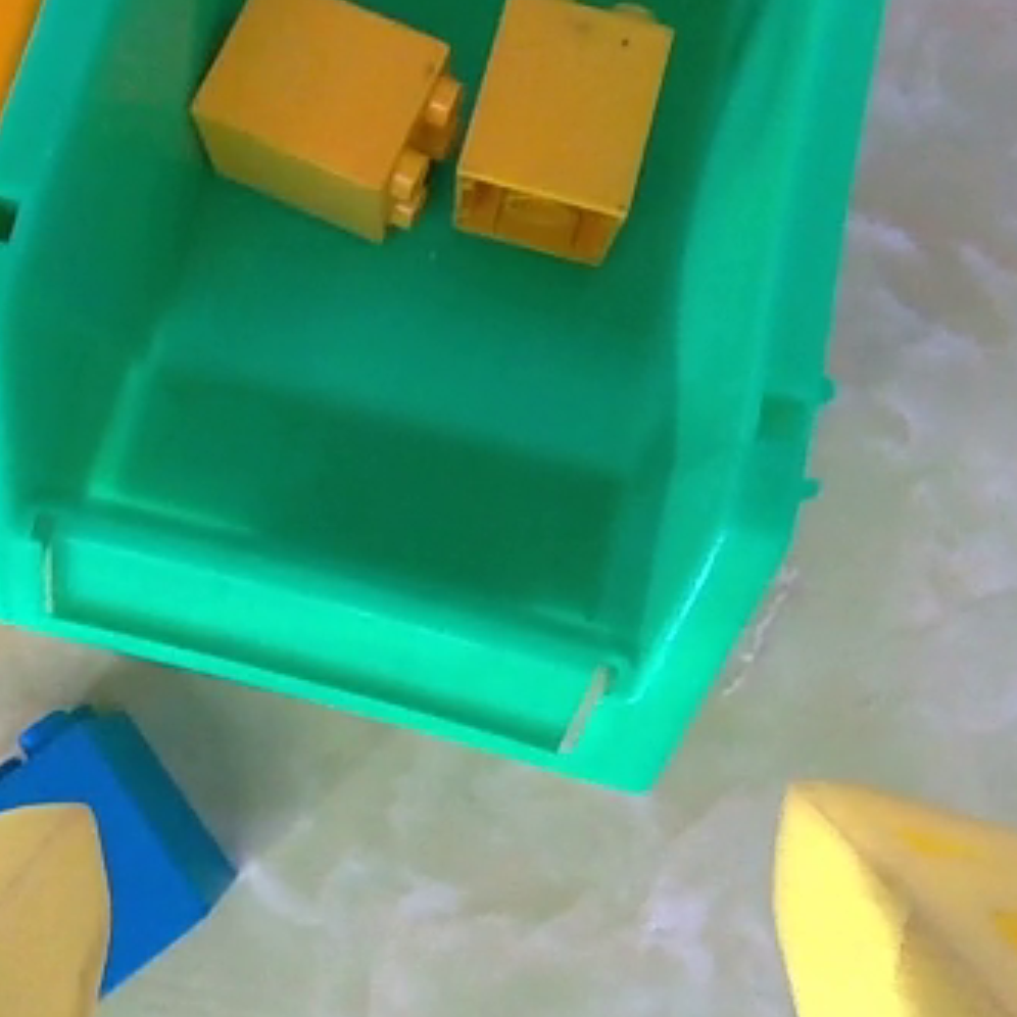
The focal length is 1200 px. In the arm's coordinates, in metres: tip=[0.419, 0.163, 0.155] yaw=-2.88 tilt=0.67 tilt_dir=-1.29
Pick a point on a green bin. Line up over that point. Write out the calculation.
Green bin: at (350, 660)
Spot straight below the gripper: (450, 756)
Gap right in the image ≈ -0.016 m
Gap up in the image ≈ 0.016 m
Image right, in the arm's axes = (cos(yaw), sin(yaw)) = (cos(-2.88), sin(-2.88)) = (-0.966, -0.259)
Image up, in the arm's axes = (-sin(yaw), cos(yaw)) = (0.259, -0.966)
Move = gap right × image right + gap up × image up = -0.016 × (-0.966, -0.259) + 0.016 × (0.259, -0.966) = (0.020, -0.011) m
Target = tip + move = (0.419, 0.163) + (0.020, -0.011) = (0.439, 0.152) m
Length of the move = √(0.020² + (-0.011)²) = 0.023 m
Lined up already (within 0.02 m)? 0.023 ≥ 0.02, so no
